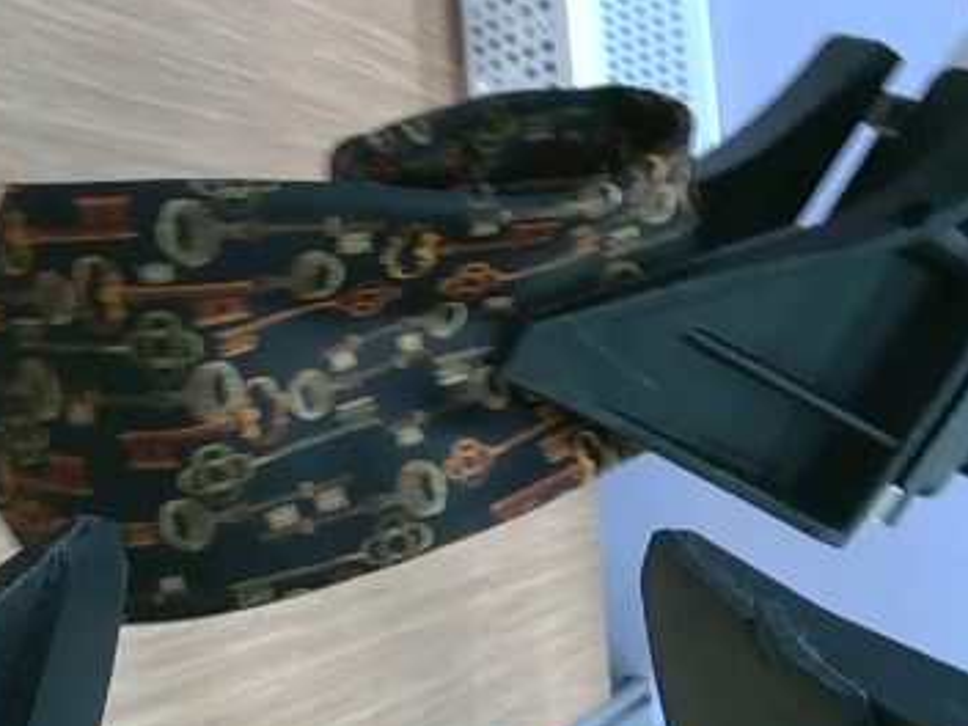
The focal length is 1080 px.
Input: What is the depth value of the cloth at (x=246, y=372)? Roughly is fine. Don't use digits.
Output: One hundred eighty-two millimetres
Input: Tell me which way, left or right, the TCP should go for the cloth.
Output: Left
